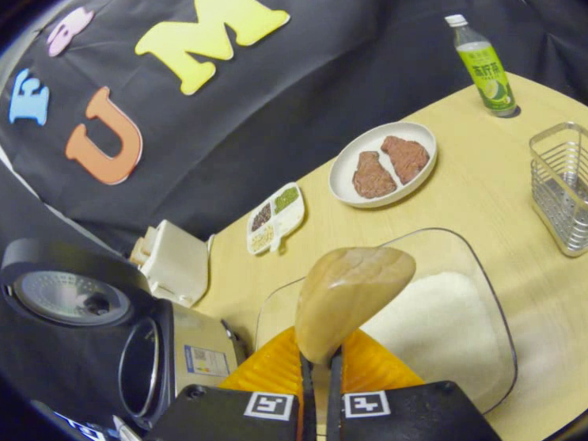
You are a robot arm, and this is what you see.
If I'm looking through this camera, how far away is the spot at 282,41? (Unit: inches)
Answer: 18.6
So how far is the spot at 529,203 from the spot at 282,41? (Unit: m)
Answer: 0.626
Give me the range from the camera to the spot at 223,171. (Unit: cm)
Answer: 68.8
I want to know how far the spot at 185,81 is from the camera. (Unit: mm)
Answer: 526
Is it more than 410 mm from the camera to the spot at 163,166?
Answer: yes
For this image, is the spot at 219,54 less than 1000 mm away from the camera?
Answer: yes
